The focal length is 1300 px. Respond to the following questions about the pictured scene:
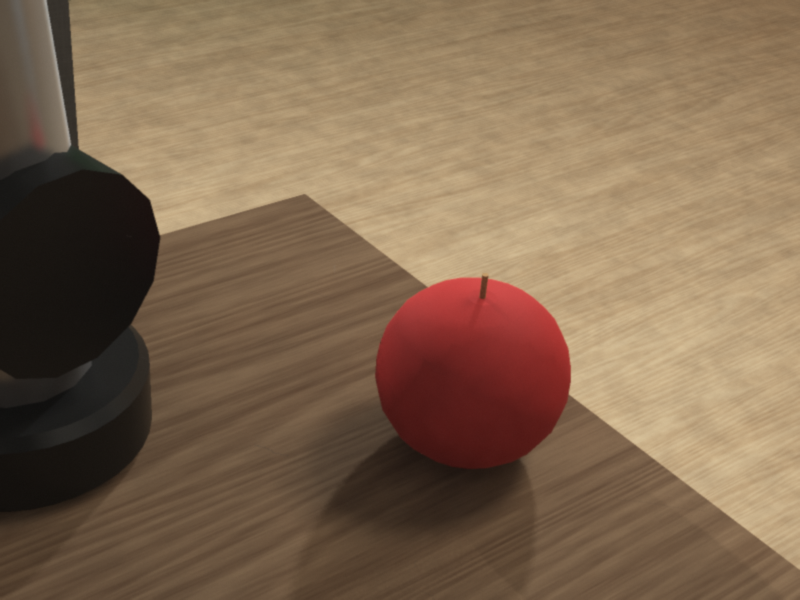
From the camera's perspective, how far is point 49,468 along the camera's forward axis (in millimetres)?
471

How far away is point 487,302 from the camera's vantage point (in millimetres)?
492

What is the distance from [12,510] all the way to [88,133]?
214.3 centimetres

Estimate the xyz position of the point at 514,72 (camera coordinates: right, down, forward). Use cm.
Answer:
(25.7, -51.1, 293.0)

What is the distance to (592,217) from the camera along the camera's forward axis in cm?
239.4

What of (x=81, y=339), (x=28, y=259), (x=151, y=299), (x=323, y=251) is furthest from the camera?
(x=323, y=251)

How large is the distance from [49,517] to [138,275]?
3.77 inches

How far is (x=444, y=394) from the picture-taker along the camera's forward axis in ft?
1.57

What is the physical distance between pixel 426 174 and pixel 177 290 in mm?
1897

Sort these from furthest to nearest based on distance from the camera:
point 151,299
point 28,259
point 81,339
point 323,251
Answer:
point 323,251, point 151,299, point 81,339, point 28,259

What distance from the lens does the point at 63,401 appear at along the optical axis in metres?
0.48

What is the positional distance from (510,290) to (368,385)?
0.295 feet

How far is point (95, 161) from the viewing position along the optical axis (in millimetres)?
449

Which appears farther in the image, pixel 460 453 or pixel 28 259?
pixel 460 453

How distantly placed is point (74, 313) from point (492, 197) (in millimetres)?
2005

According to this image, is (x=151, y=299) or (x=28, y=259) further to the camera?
(x=151, y=299)

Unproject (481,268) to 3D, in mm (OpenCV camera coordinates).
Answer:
(139, -54, 2217)

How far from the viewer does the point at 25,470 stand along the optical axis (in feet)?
1.53

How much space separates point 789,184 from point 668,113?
0.35 m

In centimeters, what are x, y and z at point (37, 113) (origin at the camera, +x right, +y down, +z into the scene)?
(-11.8, -6.1, 42.4)

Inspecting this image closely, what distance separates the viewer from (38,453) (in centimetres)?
46.5

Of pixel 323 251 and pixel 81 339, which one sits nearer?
pixel 81 339

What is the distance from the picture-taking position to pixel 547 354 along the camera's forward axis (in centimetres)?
48.8
